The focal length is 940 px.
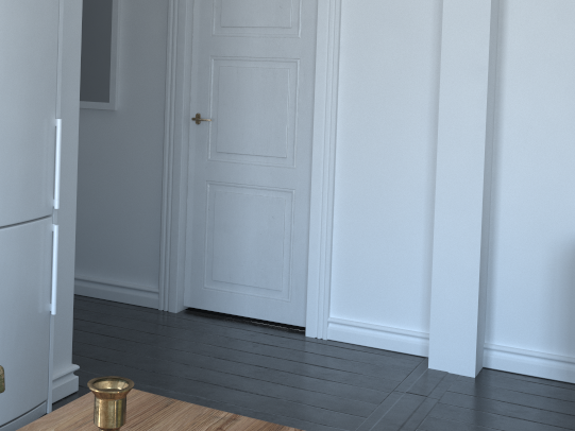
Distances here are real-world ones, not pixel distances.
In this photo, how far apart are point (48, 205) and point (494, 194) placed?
2212 millimetres

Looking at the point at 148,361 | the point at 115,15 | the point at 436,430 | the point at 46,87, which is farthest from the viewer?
the point at 115,15

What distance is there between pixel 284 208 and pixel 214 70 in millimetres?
882

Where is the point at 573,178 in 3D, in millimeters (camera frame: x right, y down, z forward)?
(1341, -183, 4570)

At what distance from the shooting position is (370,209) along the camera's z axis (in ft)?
16.3

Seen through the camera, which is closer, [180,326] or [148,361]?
[148,361]

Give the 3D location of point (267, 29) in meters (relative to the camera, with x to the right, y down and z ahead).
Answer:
(-0.11, -1.03, 5.13)

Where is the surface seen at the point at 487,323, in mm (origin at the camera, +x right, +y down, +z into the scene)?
(974, 517, 4829)

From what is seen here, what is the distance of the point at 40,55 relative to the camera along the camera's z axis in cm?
352

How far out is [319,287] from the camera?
5121 mm

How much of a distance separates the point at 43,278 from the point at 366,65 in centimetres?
208

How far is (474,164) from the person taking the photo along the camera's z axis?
4.54 m

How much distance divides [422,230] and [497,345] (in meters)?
0.65

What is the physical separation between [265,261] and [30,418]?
1873 millimetres

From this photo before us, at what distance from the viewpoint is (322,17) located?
4.90 metres

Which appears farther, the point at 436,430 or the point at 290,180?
the point at 290,180

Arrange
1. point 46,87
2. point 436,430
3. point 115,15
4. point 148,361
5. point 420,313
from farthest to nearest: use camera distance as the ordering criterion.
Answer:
point 115,15, point 420,313, point 148,361, point 436,430, point 46,87

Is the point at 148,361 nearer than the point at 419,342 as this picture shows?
Yes

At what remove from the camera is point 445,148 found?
15.0 feet

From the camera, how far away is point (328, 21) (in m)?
4.90

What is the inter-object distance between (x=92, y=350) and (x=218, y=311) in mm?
952

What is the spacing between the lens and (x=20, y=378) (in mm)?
3650

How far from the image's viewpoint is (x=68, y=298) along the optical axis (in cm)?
404
